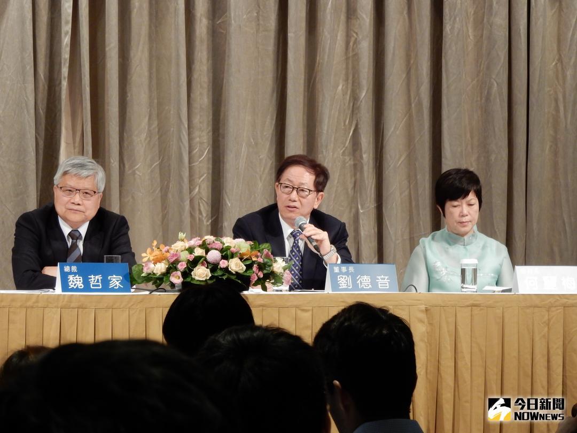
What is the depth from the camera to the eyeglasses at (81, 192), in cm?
1009.0
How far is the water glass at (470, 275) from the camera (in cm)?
1025.0
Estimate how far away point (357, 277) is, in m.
9.81
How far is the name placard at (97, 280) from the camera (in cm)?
975.0
